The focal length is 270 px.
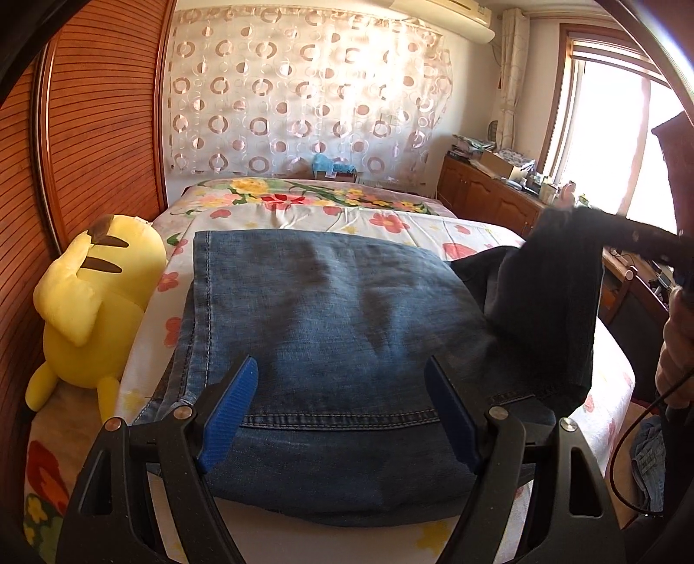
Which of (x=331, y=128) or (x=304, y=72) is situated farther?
(x=331, y=128)

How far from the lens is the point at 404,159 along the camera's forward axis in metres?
1.90

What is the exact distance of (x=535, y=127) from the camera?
1.33 meters

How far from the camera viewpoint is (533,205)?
1.22m

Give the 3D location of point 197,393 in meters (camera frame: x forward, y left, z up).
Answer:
(0.135, 0.084, -0.060)

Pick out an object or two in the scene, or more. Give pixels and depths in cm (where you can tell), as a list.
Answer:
- bed (455, 225): 46.2 cm
- circle-patterned curtain (303, 86): 146.8 cm
- yellow plush toy (93, 295)
- jeans (330, 313): 19.5 cm

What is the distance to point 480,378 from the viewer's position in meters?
0.17

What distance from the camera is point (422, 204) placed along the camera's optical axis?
4.503ft

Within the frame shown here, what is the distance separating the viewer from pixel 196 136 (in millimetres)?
1520

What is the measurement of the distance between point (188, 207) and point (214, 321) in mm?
896

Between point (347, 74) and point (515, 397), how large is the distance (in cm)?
207.6

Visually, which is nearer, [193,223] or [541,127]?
[193,223]

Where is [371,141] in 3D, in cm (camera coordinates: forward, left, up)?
(180.9, -23.5, 114.4)

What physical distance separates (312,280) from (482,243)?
0.35 metres

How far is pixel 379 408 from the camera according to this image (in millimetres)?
148

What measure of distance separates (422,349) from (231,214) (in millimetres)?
321

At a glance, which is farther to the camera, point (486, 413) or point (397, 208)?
point (397, 208)

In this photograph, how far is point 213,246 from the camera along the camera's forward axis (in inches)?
8.19
